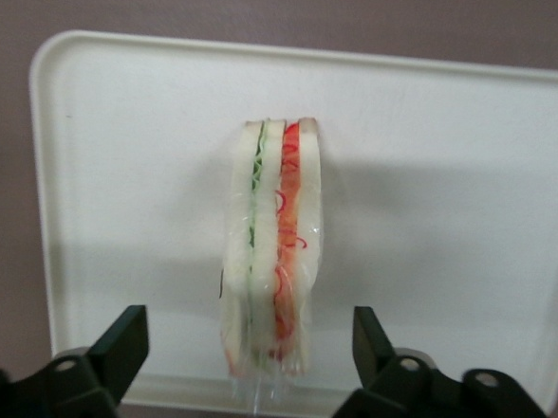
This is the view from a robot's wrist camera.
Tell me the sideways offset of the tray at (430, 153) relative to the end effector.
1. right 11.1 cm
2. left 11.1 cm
1
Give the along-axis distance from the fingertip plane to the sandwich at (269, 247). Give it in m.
0.016 m
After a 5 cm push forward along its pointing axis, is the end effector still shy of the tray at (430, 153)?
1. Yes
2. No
1
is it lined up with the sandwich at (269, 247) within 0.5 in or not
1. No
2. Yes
1
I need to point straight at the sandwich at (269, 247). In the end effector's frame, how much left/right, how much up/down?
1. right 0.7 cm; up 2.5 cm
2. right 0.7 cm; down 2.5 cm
1
